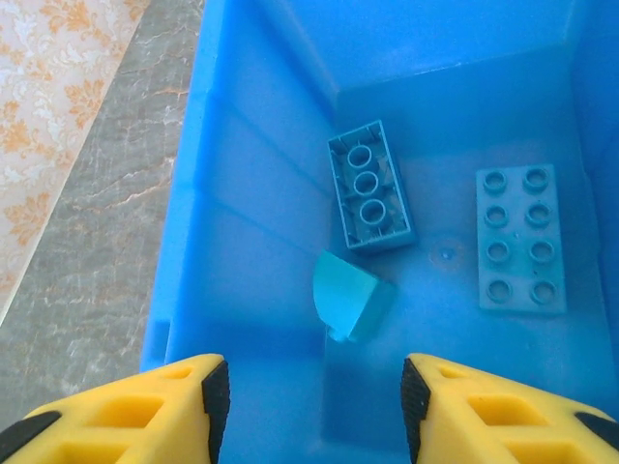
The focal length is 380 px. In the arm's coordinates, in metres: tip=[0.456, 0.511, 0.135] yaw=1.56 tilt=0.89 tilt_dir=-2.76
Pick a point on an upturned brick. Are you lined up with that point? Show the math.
Upturned brick: at (368, 188)
Spot straight below the gripper: (406, 369)
Gap right in the picture ≈ -0.008 m
Gap up in the picture ≈ 0.089 m
Picture right, in the arm's axes = (cos(yaw), sin(yaw)) = (cos(1.56), sin(1.56)) = (0.011, 1.000)
Picture up, in the arm's axes = (-sin(yaw), cos(yaw)) = (-1.000, 0.011)
Move = gap right × picture right + gap up × picture up = -0.008 × (0.011, 1.000) + 0.089 × (-1.000, 0.011) = (-0.089, -0.007) m
New position = tip + move = (0.456, 0.511) + (-0.089, -0.007) = (0.367, 0.504) m
Distance to move = √((-0.089)² + (-0.007)²) = 0.089 m
Lined up (within 0.02 m)? 0.089 ≥ 0.02, so no
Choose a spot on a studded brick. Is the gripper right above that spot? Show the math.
Studded brick: at (520, 241)
Spot straight below the gripper: (406, 369)
Gap right in the picture ≈ 0.056 m
Gap up in the picture ≈ 0.050 m
Picture right, in the arm's axes = (cos(yaw), sin(yaw)) = (cos(1.56), sin(1.56)) = (0.011, 1.000)
Picture up, in the arm's axes = (-sin(yaw), cos(yaw)) = (-1.000, 0.011)
Move = gap right × picture right + gap up × picture up = 0.056 × (0.011, 1.000) + 0.050 × (-1.000, 0.011) = (-0.049, 0.057) m
New position = tip + move = (0.456, 0.511) + (-0.049, 0.057) = (0.407, 0.568) m
Distance to move = √((-0.049)² + 0.057²) = 0.075 m
Lined up (within 0.02 m)? 0.075 ≥ 0.02, so no
